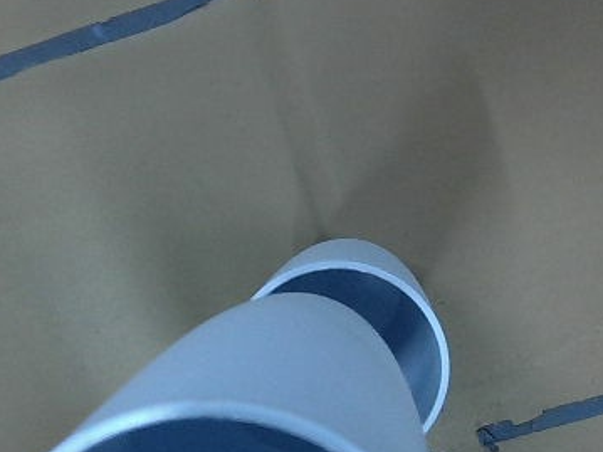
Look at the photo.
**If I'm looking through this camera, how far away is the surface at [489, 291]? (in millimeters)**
The depth is 361 mm.

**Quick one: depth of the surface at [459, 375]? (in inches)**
14.6 in or so.

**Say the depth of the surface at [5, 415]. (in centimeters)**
About 40.4 cm from the camera.

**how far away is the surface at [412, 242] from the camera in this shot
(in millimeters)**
It's roughly 361 mm from the lens.

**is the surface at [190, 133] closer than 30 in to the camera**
Yes.

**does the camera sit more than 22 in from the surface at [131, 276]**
No.

